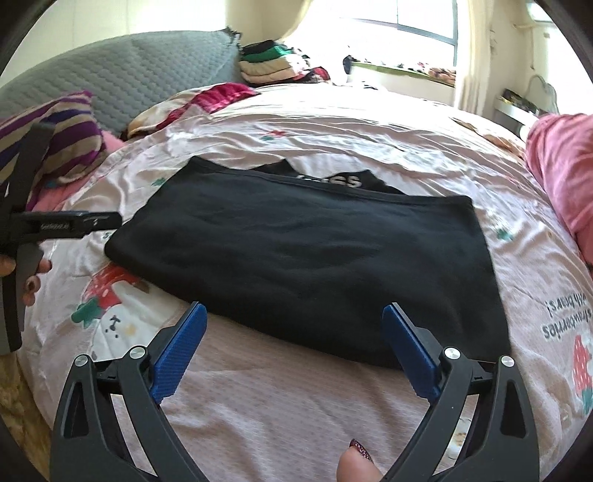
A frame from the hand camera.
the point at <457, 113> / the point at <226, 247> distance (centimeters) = 150.0
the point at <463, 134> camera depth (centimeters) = 59.4
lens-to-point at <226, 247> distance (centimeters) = 19.7
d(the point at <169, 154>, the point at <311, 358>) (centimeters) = 55.2
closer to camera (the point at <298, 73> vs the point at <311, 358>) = point at <311, 358>
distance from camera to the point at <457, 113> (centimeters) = 93.7
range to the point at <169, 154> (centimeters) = 47.3
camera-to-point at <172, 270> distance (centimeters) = 18.7
